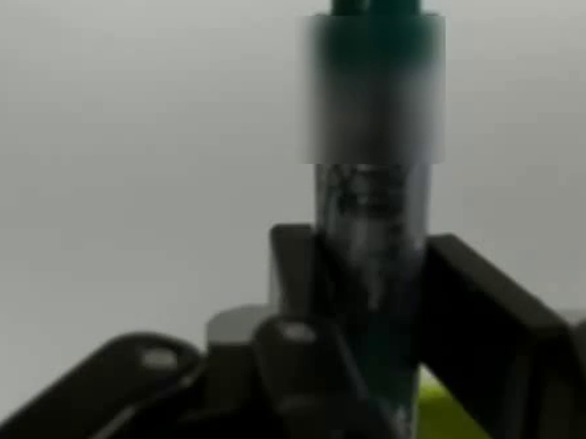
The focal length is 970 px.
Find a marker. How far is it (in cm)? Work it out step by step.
Location: (377, 35)
Endpoints: (316, 212), (426, 212)
Apparent span = 426 − 316 = 110 px
Real span ≈ 1.7 cm
Depth = focal length × real span ÷ apparent span = 970 × 1.7 ÷ 110 = 15.0 cm
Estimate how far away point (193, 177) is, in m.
0.318
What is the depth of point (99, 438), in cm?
10.5
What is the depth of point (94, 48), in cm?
31.9
